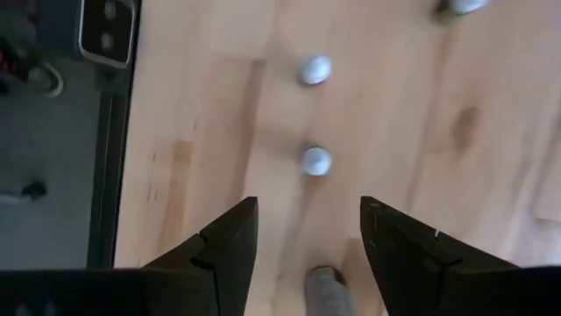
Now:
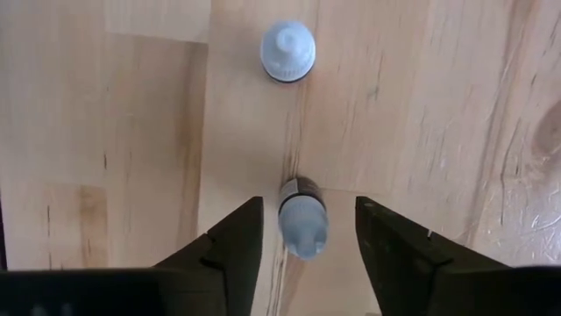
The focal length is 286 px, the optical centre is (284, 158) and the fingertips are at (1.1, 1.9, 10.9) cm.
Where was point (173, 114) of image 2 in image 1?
[240, 99]
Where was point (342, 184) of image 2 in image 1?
[339, 149]
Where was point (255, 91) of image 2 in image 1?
[290, 90]
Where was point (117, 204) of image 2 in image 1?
[197, 153]
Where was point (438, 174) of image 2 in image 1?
[396, 149]
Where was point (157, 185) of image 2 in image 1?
[224, 143]
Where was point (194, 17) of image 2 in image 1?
[259, 44]
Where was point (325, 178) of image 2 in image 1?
[329, 144]
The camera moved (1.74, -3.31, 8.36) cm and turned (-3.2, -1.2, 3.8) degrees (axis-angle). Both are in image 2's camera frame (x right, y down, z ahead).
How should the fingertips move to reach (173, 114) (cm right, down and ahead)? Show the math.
Match in image 1: (240, 99)
Lens distortion: small
Corrected for the turn = (240, 99) rotated by (3.2, 1.2, -3.8) degrees = (241, 85)
Disparity in x = 241 - 173 = 68 px
Pixels from centre = 241 - 284 = -43 px
Depth = (focal length * move right - pixels from centre * move ahead) / disparity = (286 * 1.74 - (-43) * 8.36) / 68 = (497.64 - (-359.48)) / 68 = 857.12 / 68 = 12.6 cm
Right of the camera = (x - centre x) * depth / focal length = (173 - 284) * 12.6 / 286 = -4.9 cm
Down from the camera = (y - centre y) * depth / focal length = (114 - 158) * 12.6 / 286 = -1.9 cm
Offset = (right, down, depth) - fingertips = (-4.9, -1.9, 12.6) - (1.1, 1.9, 10.9) = (-6.0, -3.8, 1.7) cm
Between the fingers? no
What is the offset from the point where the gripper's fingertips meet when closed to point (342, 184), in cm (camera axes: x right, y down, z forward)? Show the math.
Match in image 1: (339, 149)
Lens distortion: small
Corrected for the turn = (339, 149) rotated by (3.2, 1.2, -3.8) degrees = (344, 129)
Disparity in y = 129 - 184 = -55 px
Pixels from centre = 129 - 158 = -29 px
Depth = (focal length * move down - pixels from centre * move ahead) / disparity = (286 * (-3.31) - (-29) * 8.36) / (-55) = (-946.66 - (-242.44)) / (-55) = -704.22 / (-55) = 12.8 cm
Right of the camera = (x - centre x) * depth / focal length = (342 - 284) * 12.8 / 286 = 2.6 cm
Down from the camera = (y - centre y) * depth / focal length = (184 - 158) * 12.8 / 286 = 1.2 cm
Offset = (right, down, depth) - fingertips = (2.6, 1.2, 12.8) - (1.1, 1.9, 10.9) = (1.5, -0.7, 1.9) cm
Between the fingers? no
